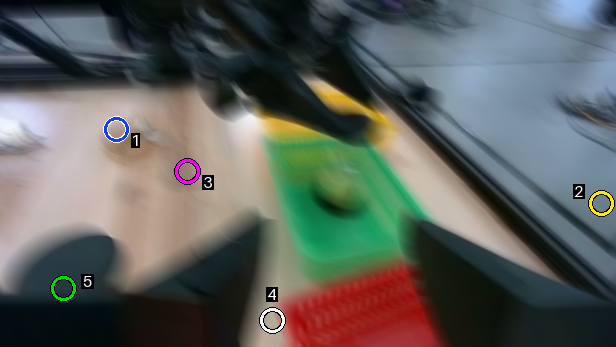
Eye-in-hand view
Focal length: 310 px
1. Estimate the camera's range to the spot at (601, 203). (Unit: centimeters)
It's 177.3 cm away.
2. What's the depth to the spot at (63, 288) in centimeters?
14.7 cm or so.
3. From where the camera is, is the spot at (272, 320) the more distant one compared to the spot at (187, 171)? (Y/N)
N
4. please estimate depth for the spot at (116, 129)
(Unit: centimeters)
42.6 cm or so.
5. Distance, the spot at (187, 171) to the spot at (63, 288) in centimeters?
Close to 23.2 cm.
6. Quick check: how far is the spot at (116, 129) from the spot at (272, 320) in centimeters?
I get 34.5 cm.
